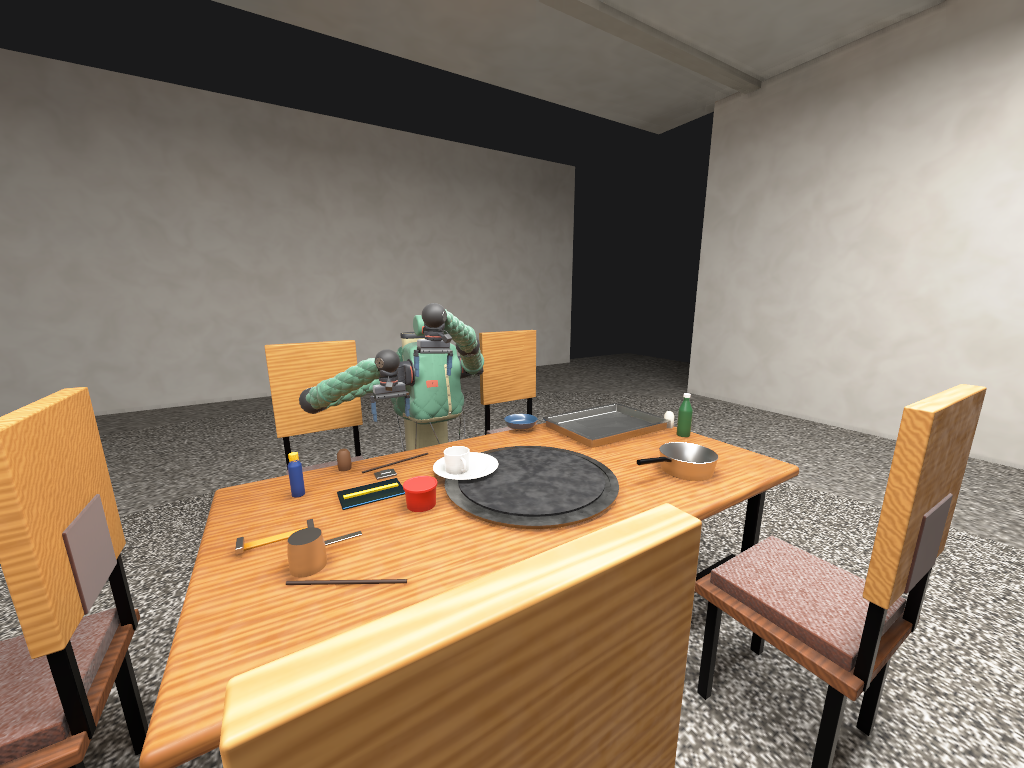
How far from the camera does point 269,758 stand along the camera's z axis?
23.5cm

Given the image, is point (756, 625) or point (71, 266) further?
point (71, 266)

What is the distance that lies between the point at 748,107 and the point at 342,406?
19.262ft

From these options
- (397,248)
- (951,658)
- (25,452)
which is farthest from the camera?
(397,248)

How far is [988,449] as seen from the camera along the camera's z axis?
3515mm

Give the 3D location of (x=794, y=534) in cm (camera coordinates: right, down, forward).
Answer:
(176.6, 94.1, 246.6)

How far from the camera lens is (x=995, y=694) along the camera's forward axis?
147.6cm

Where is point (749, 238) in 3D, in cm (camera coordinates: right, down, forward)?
(303.1, -185.7, 503.4)

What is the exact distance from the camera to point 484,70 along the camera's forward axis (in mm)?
4460

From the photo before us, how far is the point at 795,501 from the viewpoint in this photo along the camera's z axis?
9.379 ft

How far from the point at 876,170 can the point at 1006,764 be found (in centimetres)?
475.2

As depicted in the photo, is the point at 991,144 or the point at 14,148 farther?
the point at 14,148

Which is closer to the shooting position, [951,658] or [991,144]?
[951,658]

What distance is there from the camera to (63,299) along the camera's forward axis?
466.9 cm

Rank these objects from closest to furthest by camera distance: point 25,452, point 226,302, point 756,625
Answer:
point 25,452 → point 756,625 → point 226,302

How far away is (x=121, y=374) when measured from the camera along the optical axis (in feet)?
16.57

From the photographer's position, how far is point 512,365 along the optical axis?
2.80m

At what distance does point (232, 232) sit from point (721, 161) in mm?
6634

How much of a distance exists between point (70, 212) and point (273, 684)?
22.728 feet

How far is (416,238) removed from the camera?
6623 millimetres

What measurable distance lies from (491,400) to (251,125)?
5.47m

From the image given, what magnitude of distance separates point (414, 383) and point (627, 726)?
6.356 ft

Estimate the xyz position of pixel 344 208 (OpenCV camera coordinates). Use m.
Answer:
(-2.546, -2.668, 5.995)
